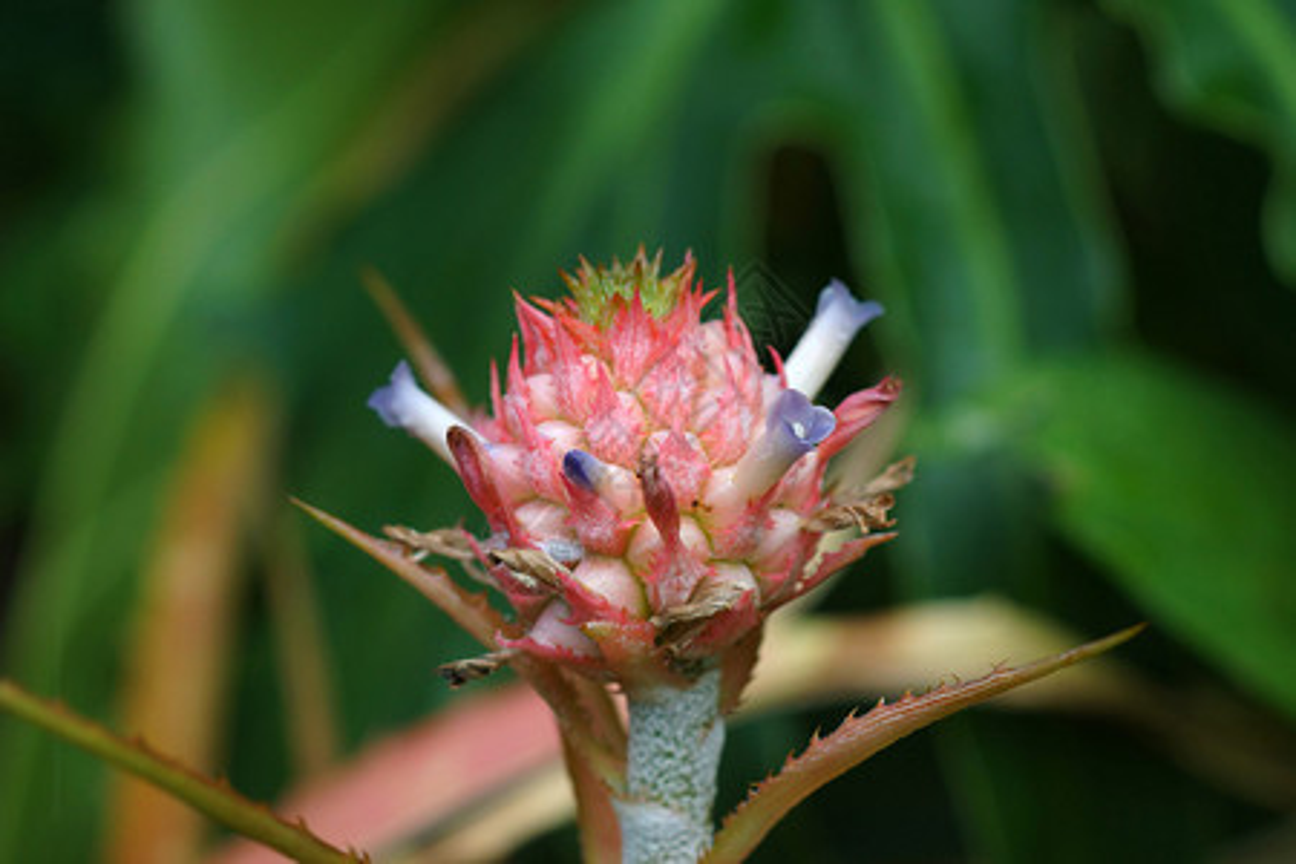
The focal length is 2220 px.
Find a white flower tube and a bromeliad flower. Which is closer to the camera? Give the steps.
White flower tube: pixel (828, 338), depth ≈ 26.2 cm
Bromeliad flower: pixel (652, 473), depth ≈ 23.3 cm
Comparison: 23.3 < 26.2
Closer: bromeliad flower
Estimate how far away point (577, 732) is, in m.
0.257
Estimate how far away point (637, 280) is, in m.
0.252
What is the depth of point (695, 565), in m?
0.240
